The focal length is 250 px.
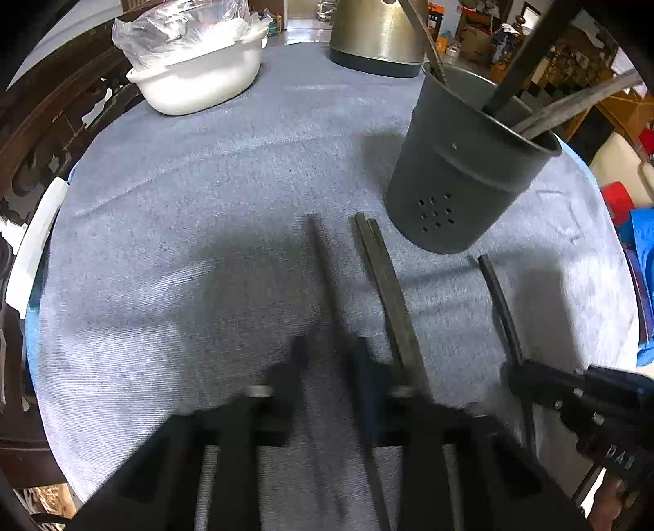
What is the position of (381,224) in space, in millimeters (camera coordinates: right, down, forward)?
(37, -38, 162)

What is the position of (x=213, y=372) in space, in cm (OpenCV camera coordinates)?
(-6.1, 5.0, 12.0)

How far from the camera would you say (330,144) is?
19.3 centimetres

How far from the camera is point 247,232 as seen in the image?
0.507 feet

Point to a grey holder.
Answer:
(462, 172)

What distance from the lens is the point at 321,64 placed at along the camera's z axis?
0.28 metres

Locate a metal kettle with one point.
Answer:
(376,36)

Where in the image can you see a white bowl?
(196,82)

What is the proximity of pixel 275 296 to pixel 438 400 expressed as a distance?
0.11m

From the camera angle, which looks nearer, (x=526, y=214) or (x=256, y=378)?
(x=256, y=378)

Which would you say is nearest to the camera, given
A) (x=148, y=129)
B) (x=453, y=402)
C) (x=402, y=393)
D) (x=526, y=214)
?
(x=402, y=393)

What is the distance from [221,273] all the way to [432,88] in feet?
0.50

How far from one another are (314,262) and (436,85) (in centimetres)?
11.8

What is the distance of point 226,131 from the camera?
200mm

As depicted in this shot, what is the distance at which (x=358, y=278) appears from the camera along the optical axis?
0.15 m

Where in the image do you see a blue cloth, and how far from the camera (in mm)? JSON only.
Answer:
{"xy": [184, 244], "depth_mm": 149}

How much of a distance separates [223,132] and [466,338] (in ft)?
0.88

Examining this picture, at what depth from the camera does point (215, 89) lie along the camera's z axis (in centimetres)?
19.2

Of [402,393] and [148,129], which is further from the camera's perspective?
[148,129]

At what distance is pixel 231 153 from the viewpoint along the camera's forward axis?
185mm

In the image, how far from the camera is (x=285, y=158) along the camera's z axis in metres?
0.18
